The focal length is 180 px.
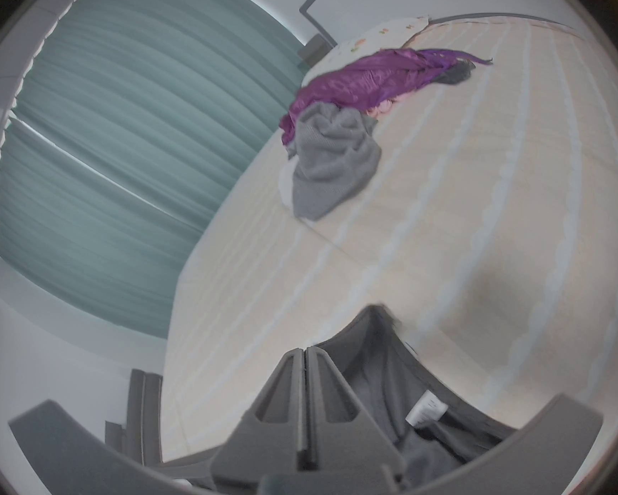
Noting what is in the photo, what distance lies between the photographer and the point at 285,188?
369mm

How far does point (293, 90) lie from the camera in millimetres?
1225

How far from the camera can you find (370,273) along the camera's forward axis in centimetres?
19.9

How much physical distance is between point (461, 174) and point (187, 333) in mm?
821

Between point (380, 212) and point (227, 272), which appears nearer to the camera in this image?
point (380, 212)

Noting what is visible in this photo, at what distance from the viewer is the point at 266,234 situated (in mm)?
414

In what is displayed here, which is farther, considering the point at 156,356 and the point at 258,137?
the point at 156,356

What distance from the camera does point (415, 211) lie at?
7.57 inches

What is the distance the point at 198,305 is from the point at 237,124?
1.302 metres

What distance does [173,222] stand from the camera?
1.339 metres

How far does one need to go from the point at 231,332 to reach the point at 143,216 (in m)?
1.562

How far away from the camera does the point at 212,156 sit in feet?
4.043

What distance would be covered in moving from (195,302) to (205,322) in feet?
0.670

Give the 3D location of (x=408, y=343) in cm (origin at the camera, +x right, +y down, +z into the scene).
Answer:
(8.8, 8.3, 14.0)

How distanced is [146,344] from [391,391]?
9.511ft

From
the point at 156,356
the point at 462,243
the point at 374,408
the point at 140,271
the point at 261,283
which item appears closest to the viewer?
the point at 374,408

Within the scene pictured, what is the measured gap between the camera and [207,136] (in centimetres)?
114.6

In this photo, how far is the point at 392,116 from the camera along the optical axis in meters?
0.293

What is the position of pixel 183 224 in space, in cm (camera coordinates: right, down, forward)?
(-107.4, -20.6, 138.3)

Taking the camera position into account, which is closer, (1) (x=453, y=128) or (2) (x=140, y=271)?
(1) (x=453, y=128)

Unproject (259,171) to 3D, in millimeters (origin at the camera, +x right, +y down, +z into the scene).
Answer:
(-218, -337, 773)

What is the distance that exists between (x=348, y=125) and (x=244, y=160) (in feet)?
4.320

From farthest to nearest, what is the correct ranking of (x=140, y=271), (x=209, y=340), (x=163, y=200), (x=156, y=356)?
(x=156, y=356), (x=140, y=271), (x=163, y=200), (x=209, y=340)
